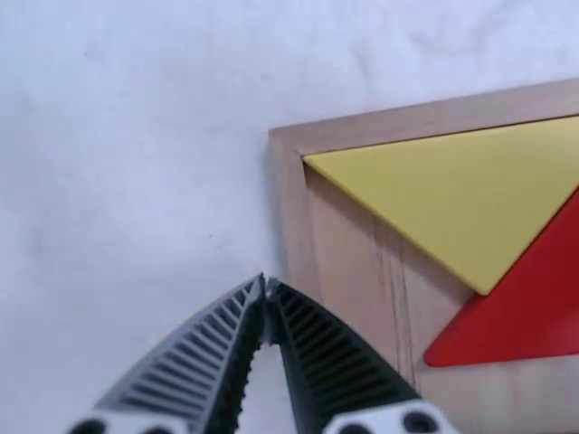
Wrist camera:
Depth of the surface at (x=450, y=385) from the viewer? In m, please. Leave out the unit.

0.132

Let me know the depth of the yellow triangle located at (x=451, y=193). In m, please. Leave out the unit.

0.119

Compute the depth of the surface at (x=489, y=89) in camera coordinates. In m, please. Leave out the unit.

0.122

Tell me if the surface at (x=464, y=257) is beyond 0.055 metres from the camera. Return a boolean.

true

